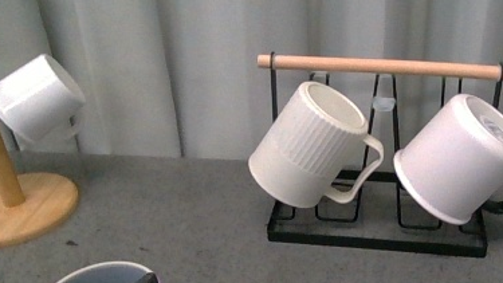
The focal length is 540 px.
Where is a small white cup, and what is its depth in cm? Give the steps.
Position in the image: (35, 99)
Edge pixels: (7, 124), (76, 83)
Apparent span = √((76 - 7)² + (124 - 83)²) = 80 px
Actual span ≈ 7.9 cm
Depth = focal length · actual span / apparent span = 540 · 7.9 / 80 = 53.3 cm
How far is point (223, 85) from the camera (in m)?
0.659
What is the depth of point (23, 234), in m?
0.558
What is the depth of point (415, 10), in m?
0.629
